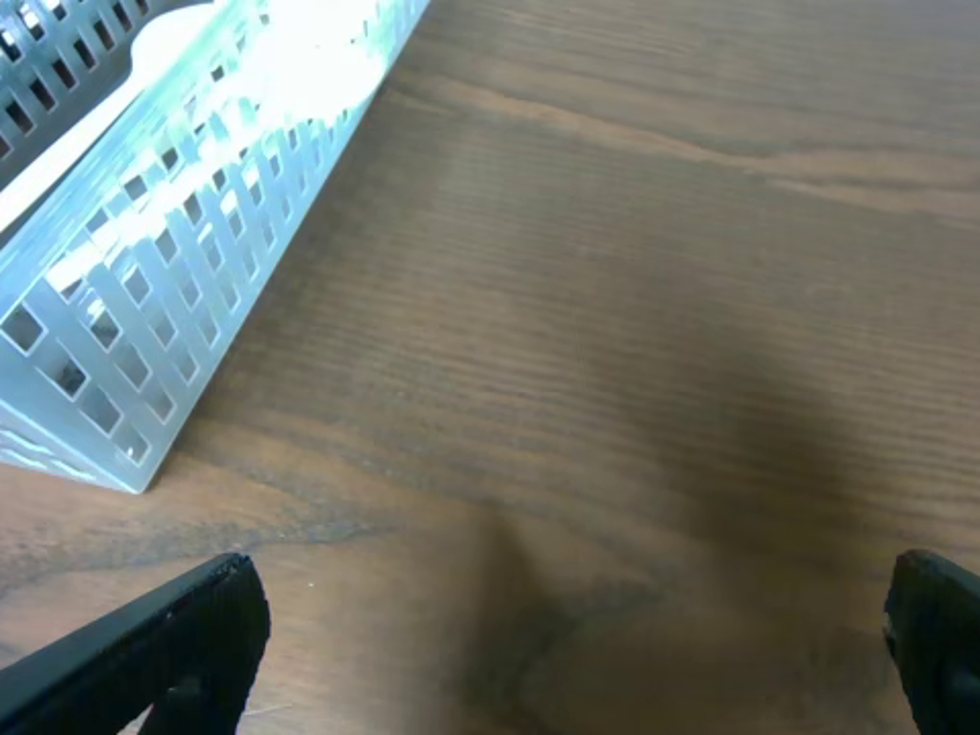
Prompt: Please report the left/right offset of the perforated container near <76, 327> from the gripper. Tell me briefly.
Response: Approximately 10.9 centimeters to the left.

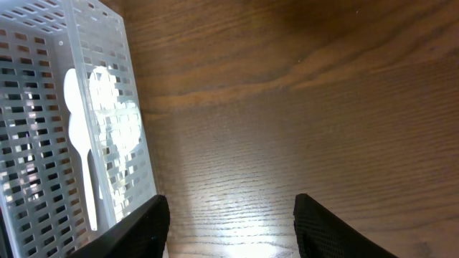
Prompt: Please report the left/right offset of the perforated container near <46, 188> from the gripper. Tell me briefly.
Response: Approximately 20.9 centimeters to the left.

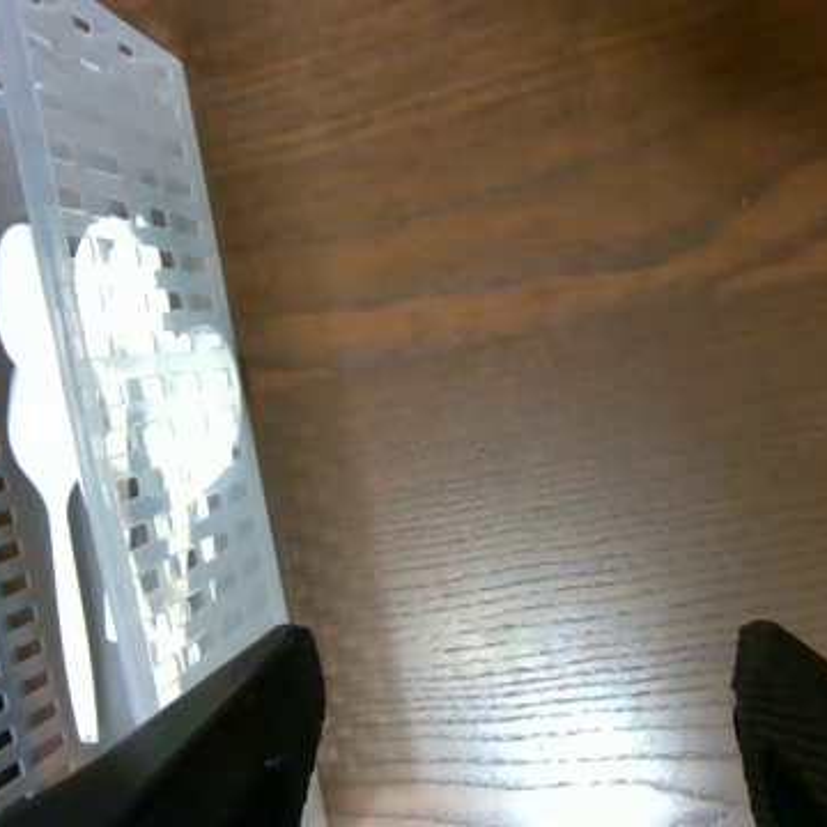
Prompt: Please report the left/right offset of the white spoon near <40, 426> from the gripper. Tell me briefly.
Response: Approximately 18.9 centimeters to the left.

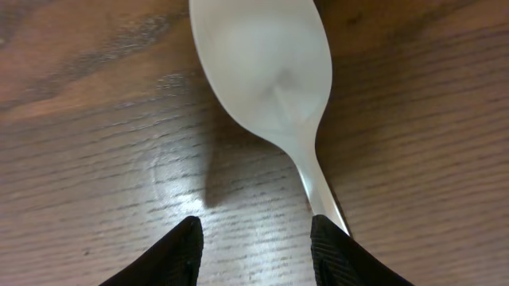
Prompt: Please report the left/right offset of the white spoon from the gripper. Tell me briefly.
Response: Approximately 0.3 centimeters to the right.

